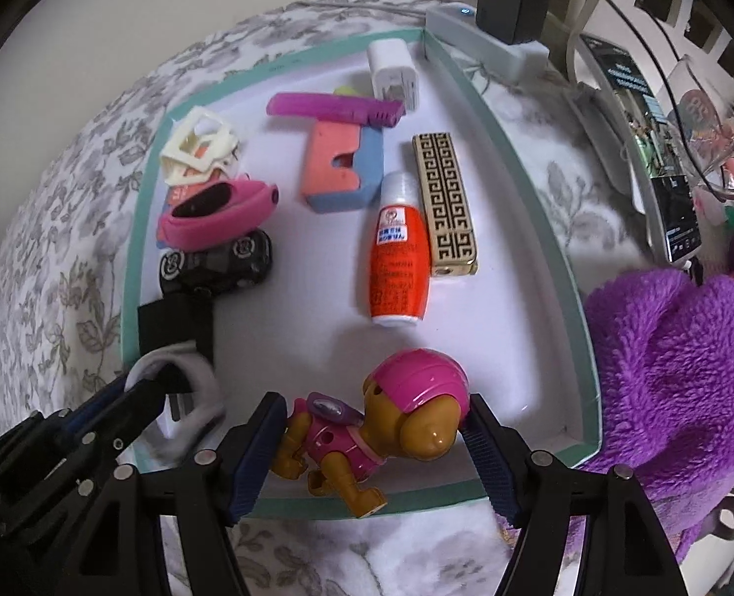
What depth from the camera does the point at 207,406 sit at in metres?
0.11

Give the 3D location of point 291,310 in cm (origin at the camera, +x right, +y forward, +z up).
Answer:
(-3.7, 14.7, -0.6)

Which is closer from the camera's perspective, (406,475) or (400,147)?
(406,475)

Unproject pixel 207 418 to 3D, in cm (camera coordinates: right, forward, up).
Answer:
(-7.0, 11.2, -5.1)

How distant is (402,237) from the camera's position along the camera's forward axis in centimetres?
12.4

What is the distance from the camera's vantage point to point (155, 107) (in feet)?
0.80

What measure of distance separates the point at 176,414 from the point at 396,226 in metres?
0.16

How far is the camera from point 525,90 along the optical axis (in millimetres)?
171

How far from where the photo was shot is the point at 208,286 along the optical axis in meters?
0.14

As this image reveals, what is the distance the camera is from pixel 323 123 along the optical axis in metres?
0.15

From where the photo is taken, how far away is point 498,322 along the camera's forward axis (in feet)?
0.42

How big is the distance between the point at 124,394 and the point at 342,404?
95 millimetres

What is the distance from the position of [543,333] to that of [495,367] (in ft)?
0.09

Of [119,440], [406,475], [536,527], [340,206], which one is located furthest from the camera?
[340,206]

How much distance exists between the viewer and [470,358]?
0.13 meters

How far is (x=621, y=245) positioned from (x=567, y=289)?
0.277ft

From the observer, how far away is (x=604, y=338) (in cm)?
9.1

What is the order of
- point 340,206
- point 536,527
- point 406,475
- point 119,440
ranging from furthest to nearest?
point 340,206 → point 406,475 → point 119,440 → point 536,527

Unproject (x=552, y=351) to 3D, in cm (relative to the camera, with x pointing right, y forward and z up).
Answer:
(8.4, 11.9, -2.3)

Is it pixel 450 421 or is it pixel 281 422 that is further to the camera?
pixel 281 422

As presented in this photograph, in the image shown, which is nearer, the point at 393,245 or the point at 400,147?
the point at 393,245

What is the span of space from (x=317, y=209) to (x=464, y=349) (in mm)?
100

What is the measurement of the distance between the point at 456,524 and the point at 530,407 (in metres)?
0.07
